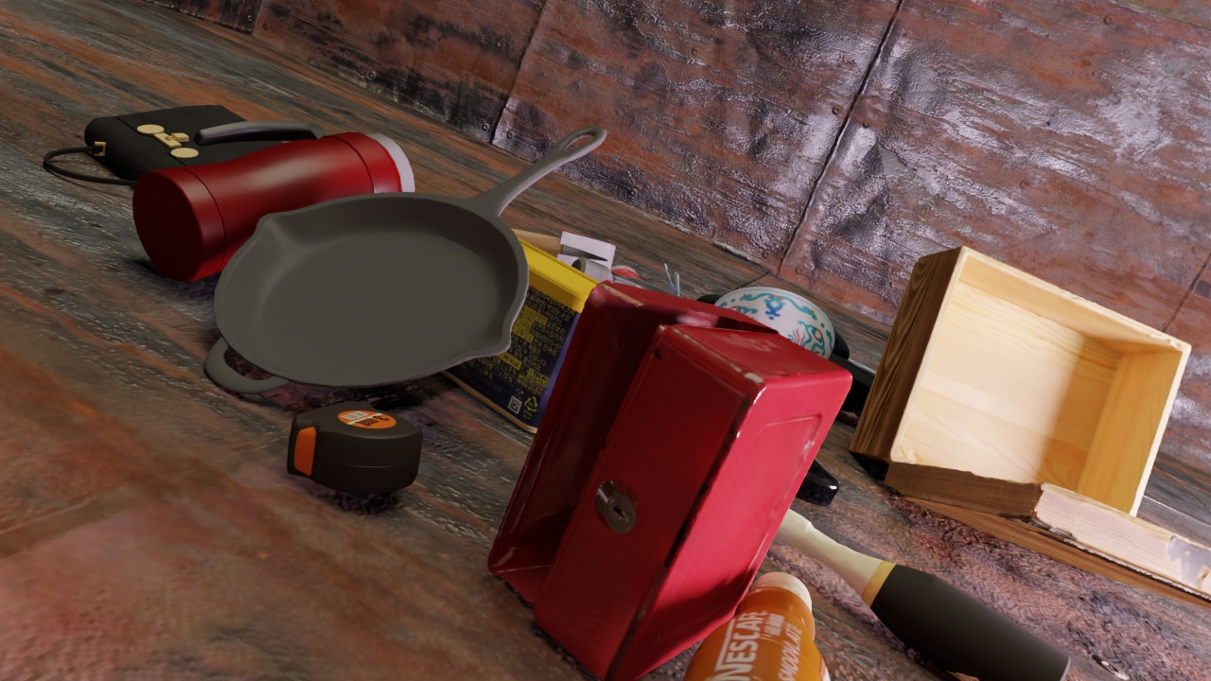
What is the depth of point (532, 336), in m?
0.603
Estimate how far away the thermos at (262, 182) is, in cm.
65.8
